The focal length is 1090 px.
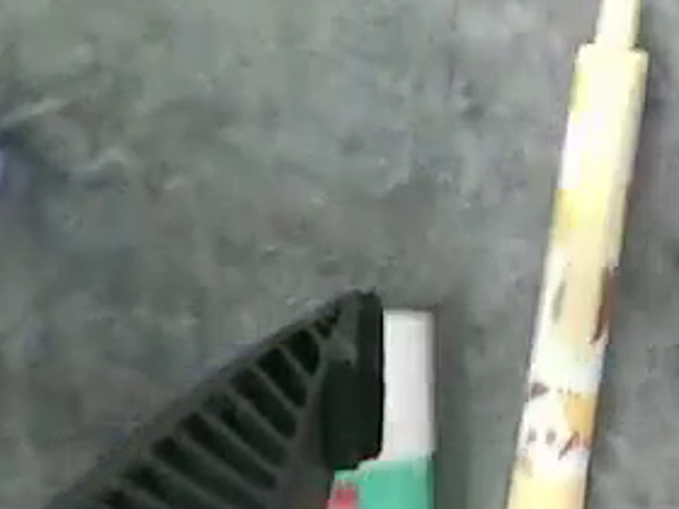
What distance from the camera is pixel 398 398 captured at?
0.17 meters

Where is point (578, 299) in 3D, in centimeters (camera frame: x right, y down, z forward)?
(3.6, 0.7, 16.4)

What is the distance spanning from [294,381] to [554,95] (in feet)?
0.28

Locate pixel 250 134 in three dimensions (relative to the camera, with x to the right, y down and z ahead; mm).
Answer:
(-16, -22, 198)

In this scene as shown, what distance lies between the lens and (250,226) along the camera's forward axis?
0.20 meters

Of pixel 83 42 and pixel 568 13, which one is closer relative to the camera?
pixel 568 13

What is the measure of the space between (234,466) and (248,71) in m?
0.11

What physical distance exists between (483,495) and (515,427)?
0.01 metres

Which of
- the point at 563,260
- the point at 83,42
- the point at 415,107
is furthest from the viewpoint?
the point at 83,42

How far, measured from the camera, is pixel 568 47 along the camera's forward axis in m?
0.18

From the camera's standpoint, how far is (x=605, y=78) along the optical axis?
171 mm

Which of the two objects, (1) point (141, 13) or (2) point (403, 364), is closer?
(2) point (403, 364)

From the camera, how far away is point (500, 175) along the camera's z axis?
0.595 feet

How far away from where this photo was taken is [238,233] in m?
0.20

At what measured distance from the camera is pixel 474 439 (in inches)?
6.92

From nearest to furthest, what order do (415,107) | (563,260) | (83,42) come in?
(563,260) → (415,107) → (83,42)

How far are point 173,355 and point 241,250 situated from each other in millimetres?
21

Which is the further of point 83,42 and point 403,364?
point 83,42

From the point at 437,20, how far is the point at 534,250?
45 mm

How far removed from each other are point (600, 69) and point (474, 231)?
3.4cm

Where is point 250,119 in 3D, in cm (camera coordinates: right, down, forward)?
(-1.6, -2.4, 19.9)

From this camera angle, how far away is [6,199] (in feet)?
0.70

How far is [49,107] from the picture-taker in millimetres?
213
